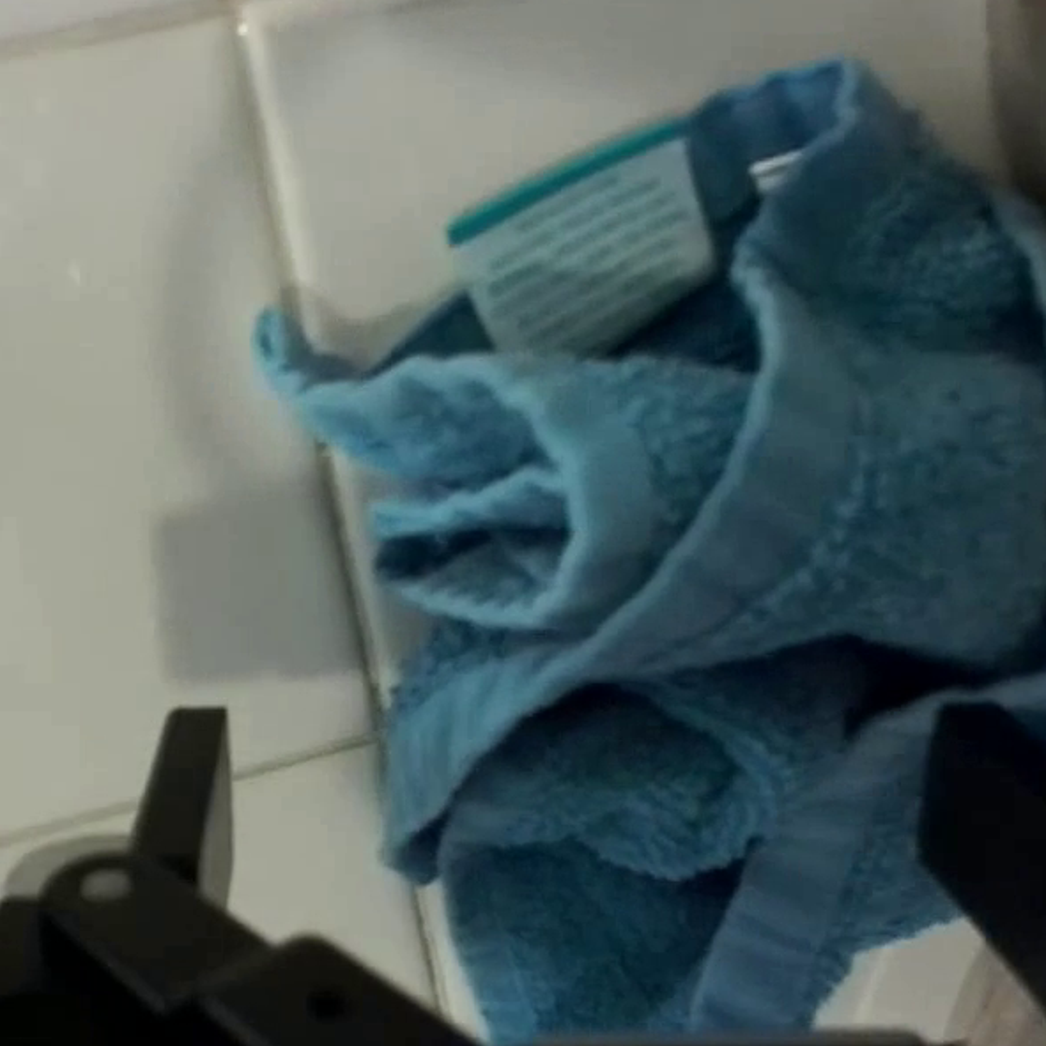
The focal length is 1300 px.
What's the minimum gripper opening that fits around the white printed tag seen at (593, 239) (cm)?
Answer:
3.4
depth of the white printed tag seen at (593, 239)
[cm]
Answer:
17.5
